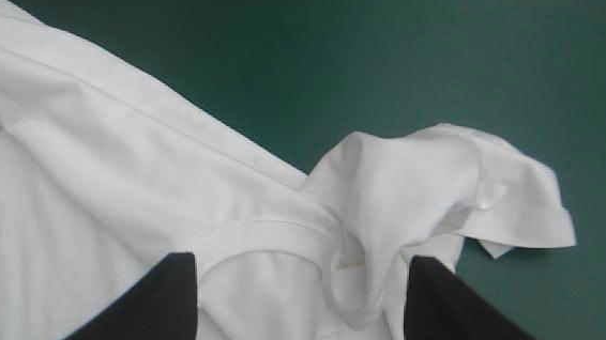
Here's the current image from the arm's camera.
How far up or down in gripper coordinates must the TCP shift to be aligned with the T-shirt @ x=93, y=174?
7.9cm down
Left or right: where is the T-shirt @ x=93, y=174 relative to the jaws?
left
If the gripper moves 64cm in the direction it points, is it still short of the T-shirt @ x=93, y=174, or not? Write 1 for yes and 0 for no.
0
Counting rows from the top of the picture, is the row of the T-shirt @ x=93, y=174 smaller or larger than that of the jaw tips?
smaller
